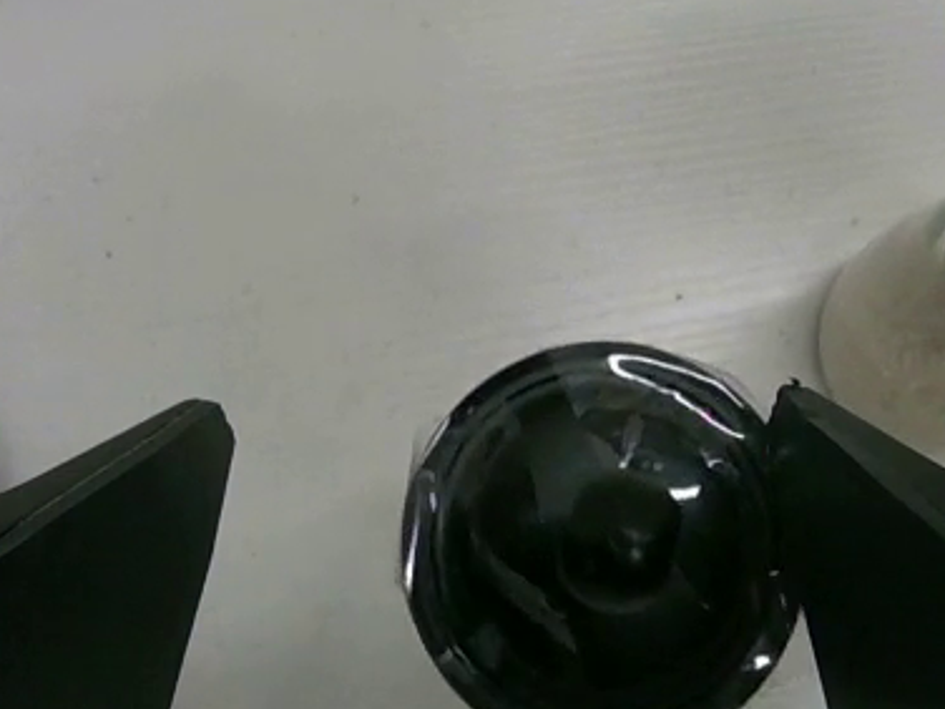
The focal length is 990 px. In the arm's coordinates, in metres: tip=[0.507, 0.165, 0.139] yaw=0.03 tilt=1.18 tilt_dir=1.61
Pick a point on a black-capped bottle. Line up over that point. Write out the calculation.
Black-capped bottle: at (601, 546)
Spot straight below the gripper: (496, 418)
Offset right in the picture ≈ 0.014 m
Offset up in the picture ≈ -0.019 m
Picture right, in the arm's axes = (cos(yaw), sin(yaw)) = (cos(0.03), sin(0.03)) = (1.000, 0.030)
Picture up, in the arm's axes = (-sin(yaw), cos(yaw)) = (-0.030, 1.000)
Move = offset right × picture right + offset up × picture up = 0.014 × (1.000, 0.030) + (-0.019) × (-0.030, 1.000) = (0.015, -0.019) m
New position = tip + move = (0.507, 0.165) + (0.015, -0.019) = (0.522, 0.146) m
Distance to move = √(0.015² + (-0.019)²) = 0.024 m
Lined up before moving (within 0.02 m)? 0.024 ≥ 0.02, so no
